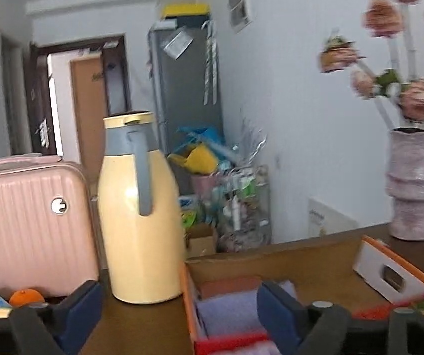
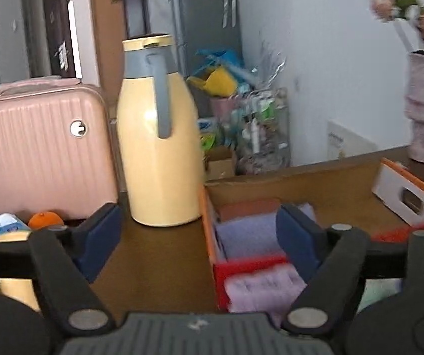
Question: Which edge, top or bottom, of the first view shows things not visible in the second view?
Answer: Top.

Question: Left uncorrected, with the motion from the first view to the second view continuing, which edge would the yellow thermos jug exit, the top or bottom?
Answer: Top.

